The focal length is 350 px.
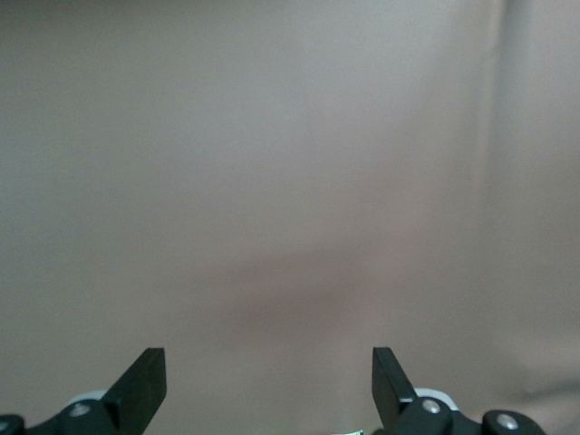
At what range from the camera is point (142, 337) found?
664mm

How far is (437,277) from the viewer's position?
2.184 feet

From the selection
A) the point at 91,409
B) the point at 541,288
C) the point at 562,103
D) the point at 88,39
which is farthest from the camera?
the point at 541,288

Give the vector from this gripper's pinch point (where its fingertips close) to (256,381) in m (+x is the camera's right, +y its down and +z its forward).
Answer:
(-0.060, 0.254, 0.524)

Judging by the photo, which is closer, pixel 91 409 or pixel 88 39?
pixel 91 409

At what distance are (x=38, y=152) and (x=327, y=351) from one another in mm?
635

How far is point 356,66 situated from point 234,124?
23.2 centimetres

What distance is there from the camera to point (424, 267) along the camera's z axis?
26.05 inches

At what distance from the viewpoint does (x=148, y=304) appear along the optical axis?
0.65m

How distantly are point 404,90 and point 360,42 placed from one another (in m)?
0.11

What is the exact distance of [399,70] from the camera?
60.2cm

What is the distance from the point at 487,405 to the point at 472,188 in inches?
17.64

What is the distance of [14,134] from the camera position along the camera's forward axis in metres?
0.60

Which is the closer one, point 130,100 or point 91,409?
point 91,409

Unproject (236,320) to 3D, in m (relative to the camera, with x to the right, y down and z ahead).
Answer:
(-0.106, 0.188, 0.665)

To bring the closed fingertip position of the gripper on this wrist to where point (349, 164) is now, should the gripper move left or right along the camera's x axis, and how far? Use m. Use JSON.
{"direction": "right", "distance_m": 0.111}

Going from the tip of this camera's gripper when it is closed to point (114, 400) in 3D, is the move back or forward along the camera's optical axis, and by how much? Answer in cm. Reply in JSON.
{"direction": "back", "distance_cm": 4.8}

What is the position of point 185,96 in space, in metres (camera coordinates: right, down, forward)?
(-0.183, -0.213, 0.596)

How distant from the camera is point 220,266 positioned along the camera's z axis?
0.65m

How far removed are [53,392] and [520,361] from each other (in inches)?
36.37

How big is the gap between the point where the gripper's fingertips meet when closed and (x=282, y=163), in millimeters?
485

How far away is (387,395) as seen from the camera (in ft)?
0.41

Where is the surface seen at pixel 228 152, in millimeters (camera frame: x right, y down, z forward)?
(-112, -120, 614)

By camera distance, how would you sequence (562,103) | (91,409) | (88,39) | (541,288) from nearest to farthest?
1. (91,409)
2. (88,39)
3. (562,103)
4. (541,288)

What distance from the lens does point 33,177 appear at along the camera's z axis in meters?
0.61

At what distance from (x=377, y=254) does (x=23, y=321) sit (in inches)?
26.53

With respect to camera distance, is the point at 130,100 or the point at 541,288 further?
the point at 541,288
